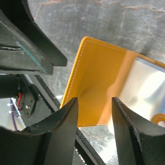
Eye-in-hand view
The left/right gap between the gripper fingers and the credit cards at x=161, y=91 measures 0.070 m right.
